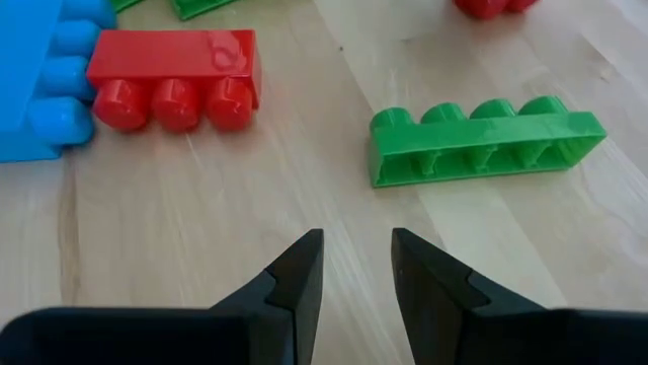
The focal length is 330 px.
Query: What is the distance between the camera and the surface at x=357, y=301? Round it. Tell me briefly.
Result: The range from the camera to the surface at x=357, y=301 is 17 cm.
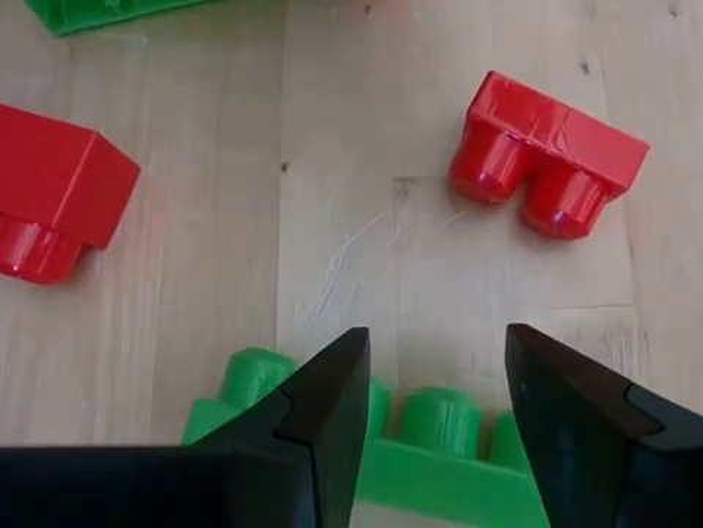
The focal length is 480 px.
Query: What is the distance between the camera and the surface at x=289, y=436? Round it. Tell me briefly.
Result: The range from the camera to the surface at x=289, y=436 is 6 cm.
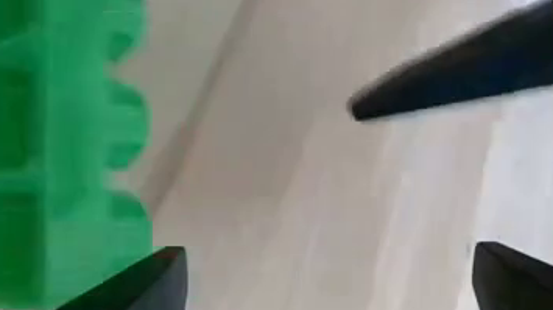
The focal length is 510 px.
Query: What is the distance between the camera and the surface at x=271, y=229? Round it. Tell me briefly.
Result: The range from the camera to the surface at x=271, y=229 is 20 cm.
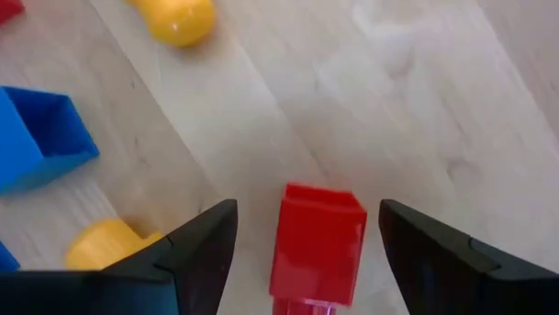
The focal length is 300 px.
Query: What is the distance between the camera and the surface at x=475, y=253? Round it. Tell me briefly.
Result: The range from the camera to the surface at x=475, y=253 is 7 cm.
